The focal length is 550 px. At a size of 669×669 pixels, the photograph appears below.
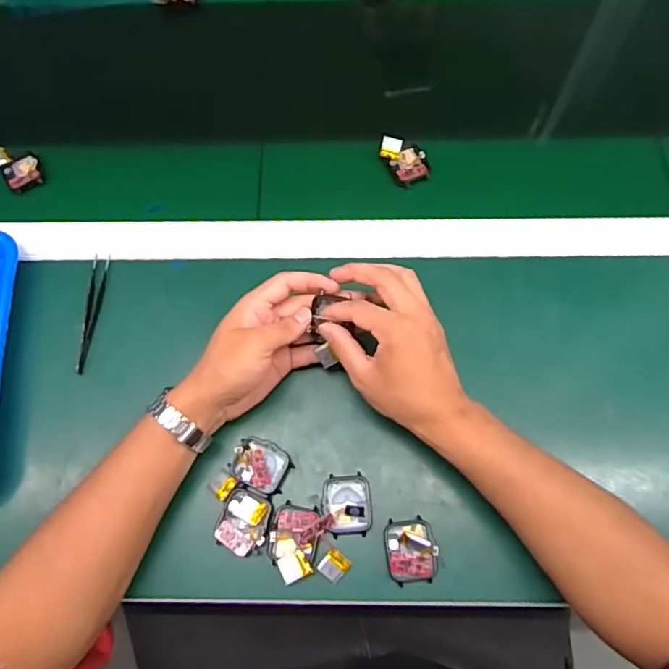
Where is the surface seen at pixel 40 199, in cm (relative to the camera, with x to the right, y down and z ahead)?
(-29.7, -13.6, 55.9)

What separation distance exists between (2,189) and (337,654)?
0.578 m

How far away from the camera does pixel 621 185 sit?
1.791ft

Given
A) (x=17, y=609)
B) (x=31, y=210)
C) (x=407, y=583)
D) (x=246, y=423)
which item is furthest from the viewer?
(x=31, y=210)

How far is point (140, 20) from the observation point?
65.3cm

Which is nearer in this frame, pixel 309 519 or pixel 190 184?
pixel 309 519

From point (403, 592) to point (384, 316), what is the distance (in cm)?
21.3

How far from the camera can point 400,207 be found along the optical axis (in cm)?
60.6

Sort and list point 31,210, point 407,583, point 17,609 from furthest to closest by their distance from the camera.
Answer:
point 31,210 > point 407,583 > point 17,609

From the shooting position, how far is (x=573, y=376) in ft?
1.590

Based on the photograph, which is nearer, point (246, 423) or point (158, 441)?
point (158, 441)

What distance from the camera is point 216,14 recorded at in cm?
64.3

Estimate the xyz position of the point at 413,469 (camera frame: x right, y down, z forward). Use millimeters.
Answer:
(65, 111, 455)

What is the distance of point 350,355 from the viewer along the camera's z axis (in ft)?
1.394

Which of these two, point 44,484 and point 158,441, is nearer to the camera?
point 158,441

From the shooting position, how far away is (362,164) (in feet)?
1.943

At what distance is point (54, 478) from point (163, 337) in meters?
0.147

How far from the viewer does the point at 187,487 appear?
0.448 m

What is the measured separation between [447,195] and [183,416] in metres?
0.366

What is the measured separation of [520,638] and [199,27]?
78.4cm

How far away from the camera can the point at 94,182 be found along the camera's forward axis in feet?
1.852

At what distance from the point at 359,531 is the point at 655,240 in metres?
0.380

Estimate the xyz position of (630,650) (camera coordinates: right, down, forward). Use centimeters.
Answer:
(19.3, 20.7, 36.2)
